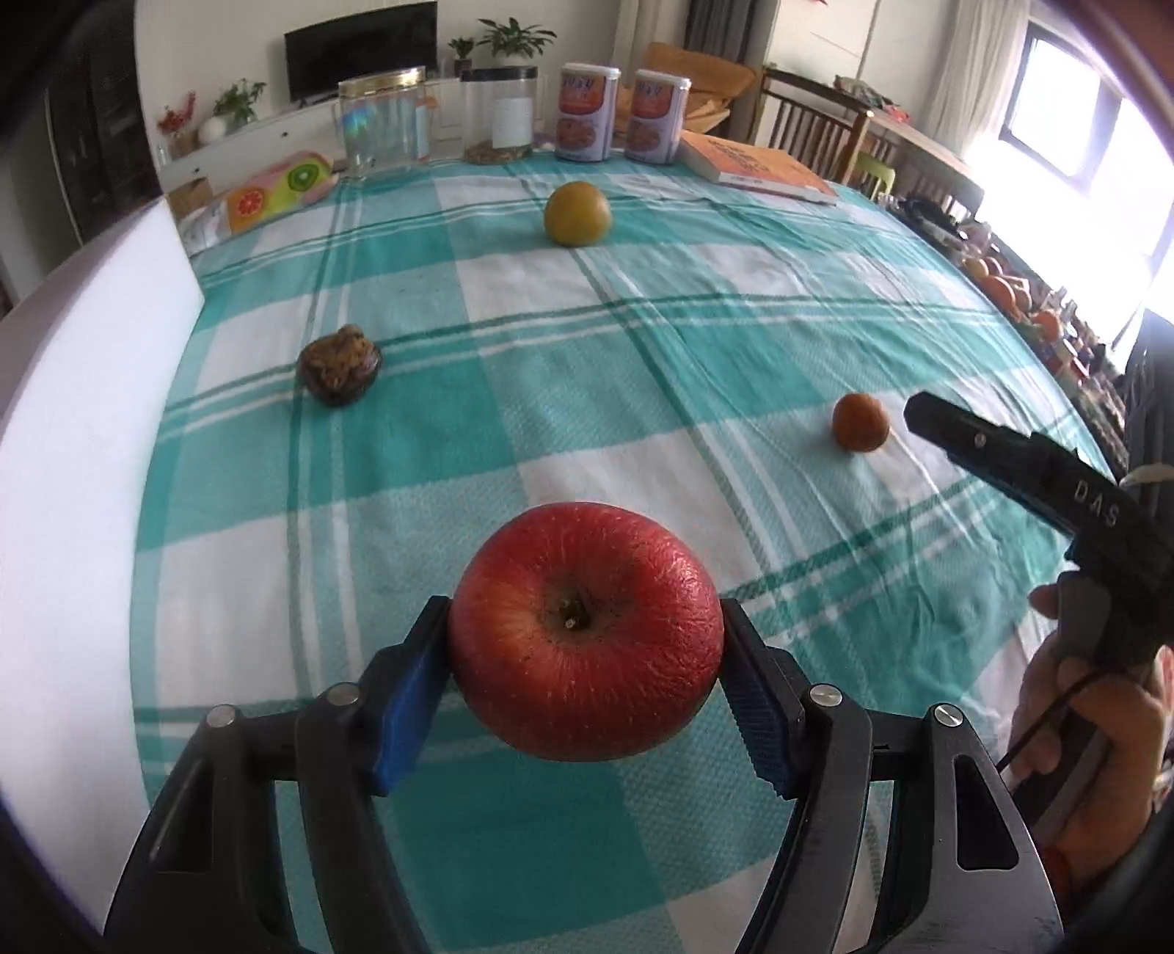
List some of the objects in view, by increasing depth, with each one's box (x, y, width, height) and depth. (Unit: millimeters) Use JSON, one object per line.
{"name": "brown dried mushroom", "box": [297, 324, 85, 83], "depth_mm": 180}
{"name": "small orange fruit", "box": [832, 393, 58, 60], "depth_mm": 193}
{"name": "yellow orange fruit", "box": [544, 181, 69, 66], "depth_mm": 267}
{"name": "clear glass jar", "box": [462, 66, 76, 98], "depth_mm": 351}
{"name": "white canister", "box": [625, 69, 66, 95], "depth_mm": 365}
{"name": "orange book", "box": [678, 131, 158, 72], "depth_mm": 412}

